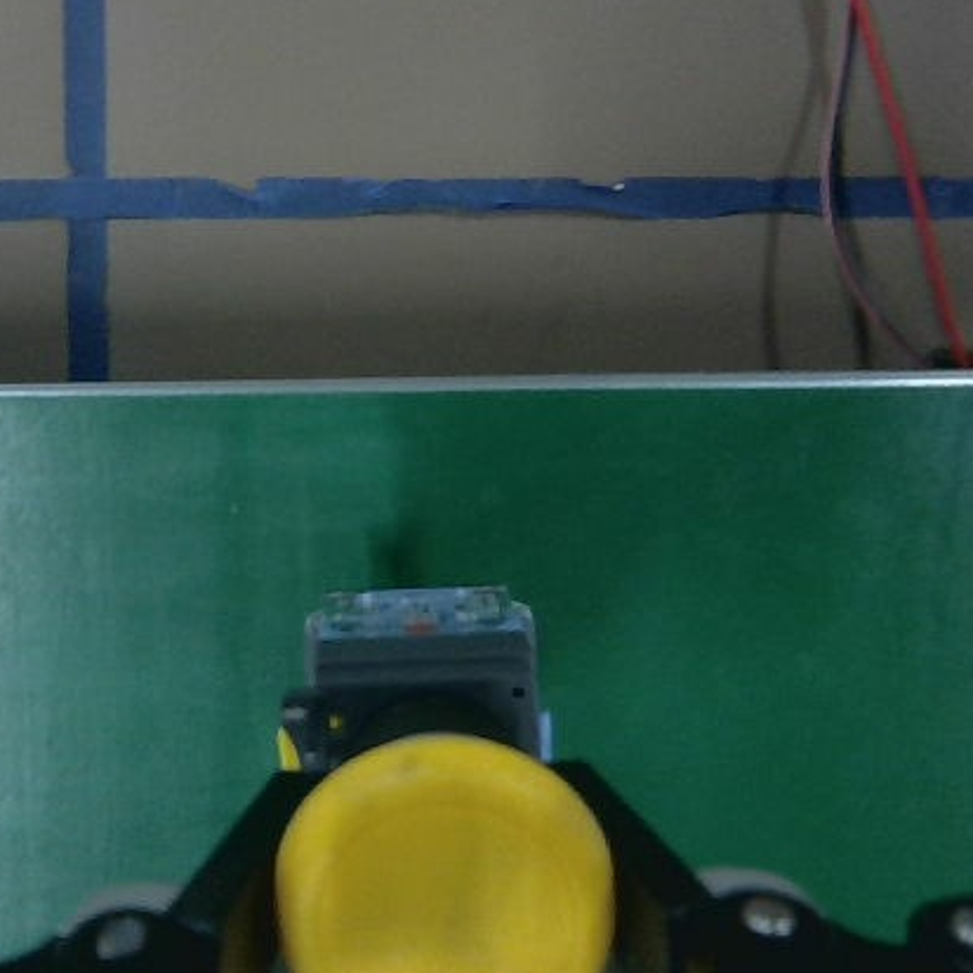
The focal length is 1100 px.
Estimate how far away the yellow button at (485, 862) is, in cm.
12.0
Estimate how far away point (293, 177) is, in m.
0.271
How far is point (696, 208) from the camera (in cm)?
27.1
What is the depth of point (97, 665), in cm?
20.9
